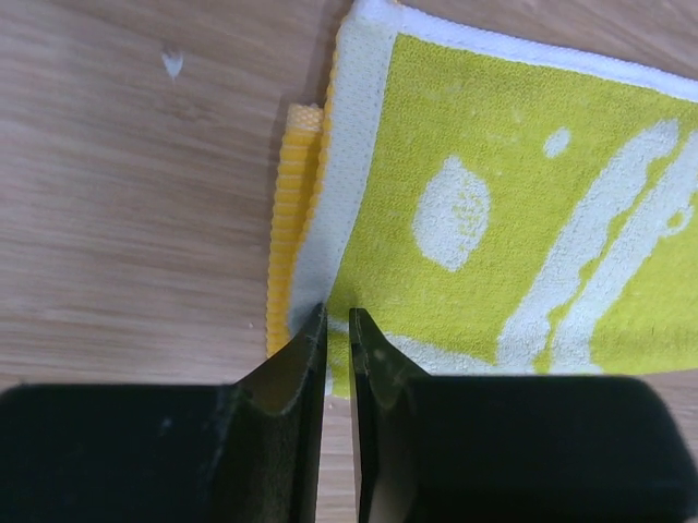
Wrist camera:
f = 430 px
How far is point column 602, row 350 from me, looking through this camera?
20.1 cm
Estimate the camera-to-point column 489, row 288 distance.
16.8 cm
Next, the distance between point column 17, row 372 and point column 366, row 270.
11.6 cm
